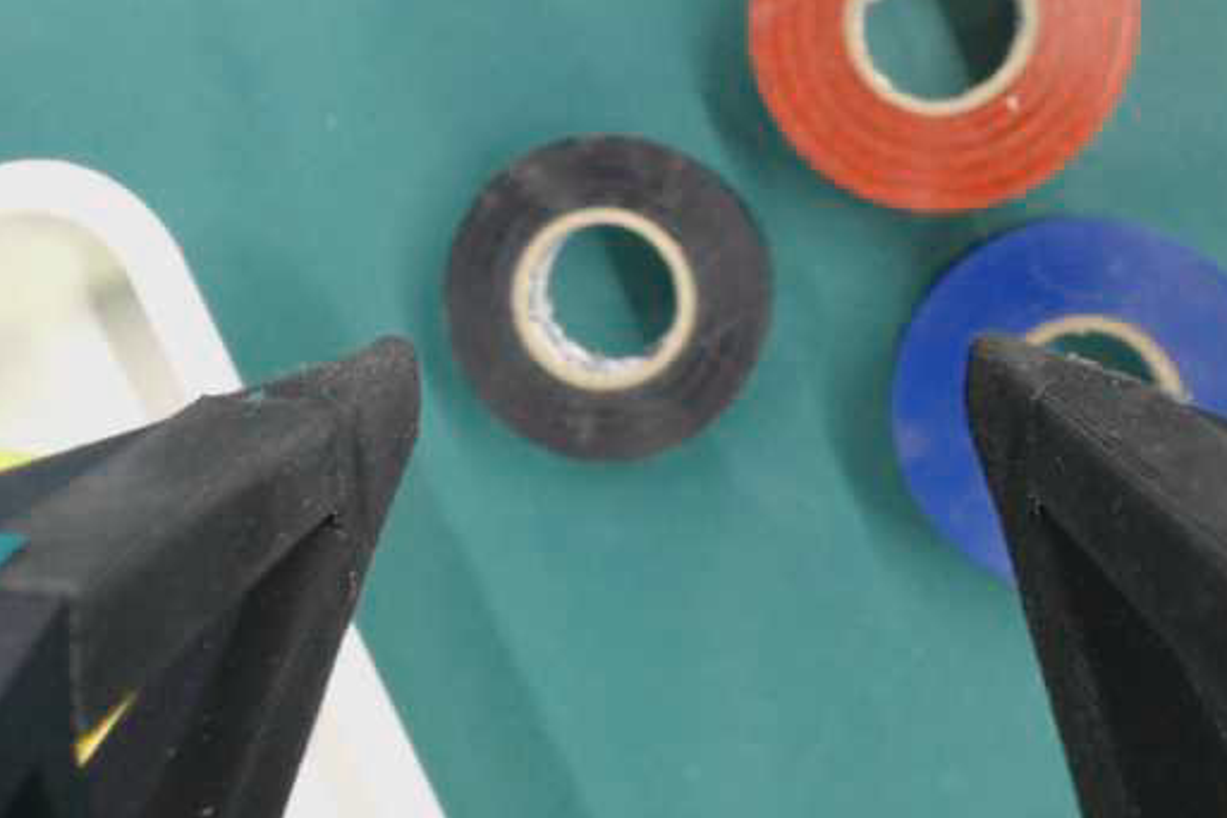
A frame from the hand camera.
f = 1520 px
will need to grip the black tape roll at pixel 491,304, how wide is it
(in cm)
6.8
